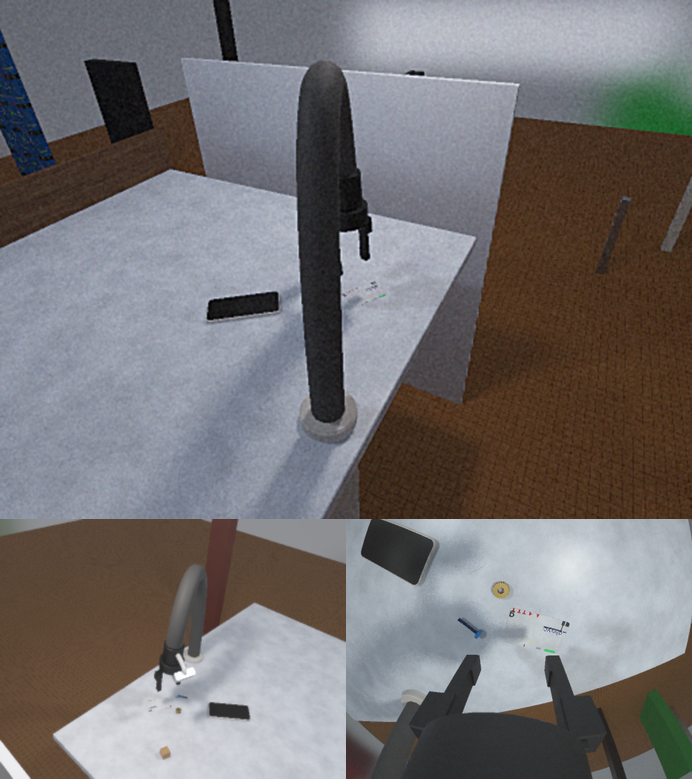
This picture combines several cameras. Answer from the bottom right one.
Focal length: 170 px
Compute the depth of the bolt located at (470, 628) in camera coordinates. 0.222 meters.
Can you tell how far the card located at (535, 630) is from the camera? 0.232 meters.
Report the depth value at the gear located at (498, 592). 0.198 meters.
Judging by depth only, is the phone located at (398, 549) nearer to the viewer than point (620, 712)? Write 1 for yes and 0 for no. 1
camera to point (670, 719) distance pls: 1.123 meters.
